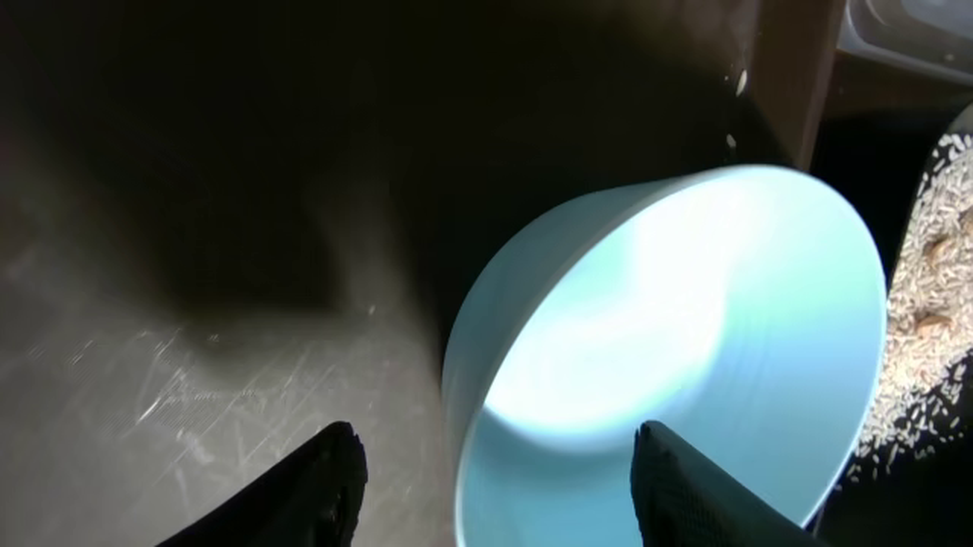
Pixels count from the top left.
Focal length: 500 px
So if I just push forward from here, do I pass within 2 cm of the light-blue bowl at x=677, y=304? nope
What's the along-axis gap between the gripper tips and the light-blue bowl? Give it in cm. Roughly is fine. Tell me briefly. 6 cm ahead.
